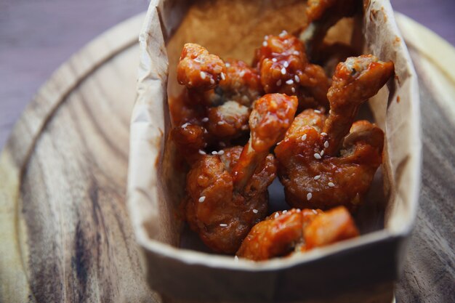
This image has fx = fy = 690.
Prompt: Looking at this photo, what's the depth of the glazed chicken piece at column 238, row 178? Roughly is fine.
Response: About 0.33 meters from the camera.

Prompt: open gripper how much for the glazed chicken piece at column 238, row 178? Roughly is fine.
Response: The glazed chicken piece at column 238, row 178: about 0.04 meters.

